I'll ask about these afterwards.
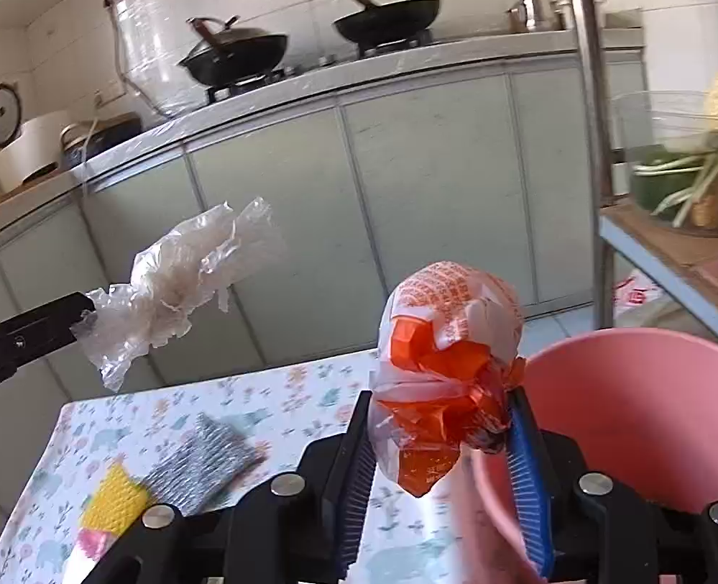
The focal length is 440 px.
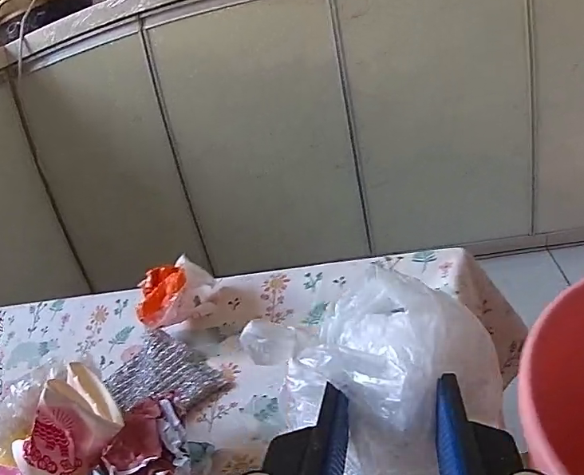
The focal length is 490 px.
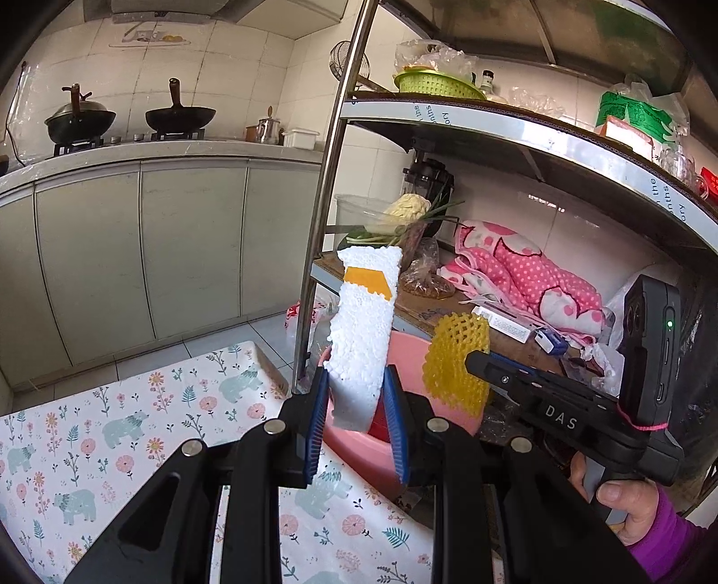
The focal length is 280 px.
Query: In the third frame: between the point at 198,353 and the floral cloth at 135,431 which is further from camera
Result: point at 198,353
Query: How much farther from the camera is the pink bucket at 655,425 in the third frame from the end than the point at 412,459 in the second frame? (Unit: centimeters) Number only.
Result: 20.0
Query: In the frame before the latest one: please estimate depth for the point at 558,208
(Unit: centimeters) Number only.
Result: 103.9
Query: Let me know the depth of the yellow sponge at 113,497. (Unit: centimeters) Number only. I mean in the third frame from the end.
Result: 32.3
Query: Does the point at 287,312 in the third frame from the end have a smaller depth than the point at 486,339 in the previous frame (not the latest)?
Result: No
